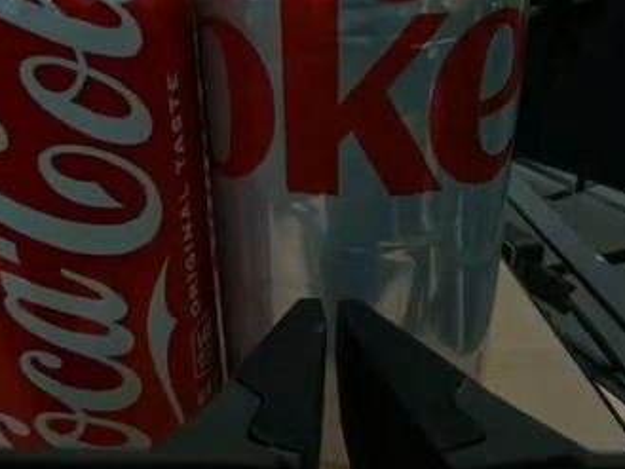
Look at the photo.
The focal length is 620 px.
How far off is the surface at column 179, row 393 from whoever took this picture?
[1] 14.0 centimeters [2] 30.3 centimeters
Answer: 1
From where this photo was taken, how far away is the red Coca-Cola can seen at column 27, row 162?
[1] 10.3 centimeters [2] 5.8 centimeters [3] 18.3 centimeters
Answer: 1
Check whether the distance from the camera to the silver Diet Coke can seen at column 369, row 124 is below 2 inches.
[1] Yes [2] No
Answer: 2
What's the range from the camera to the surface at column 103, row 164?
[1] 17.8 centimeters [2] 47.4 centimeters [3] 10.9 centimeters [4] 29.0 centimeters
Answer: 3
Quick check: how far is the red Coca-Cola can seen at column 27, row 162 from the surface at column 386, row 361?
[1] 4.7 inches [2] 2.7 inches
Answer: 2
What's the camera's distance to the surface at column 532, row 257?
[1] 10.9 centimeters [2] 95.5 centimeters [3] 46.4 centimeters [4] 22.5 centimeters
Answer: 3
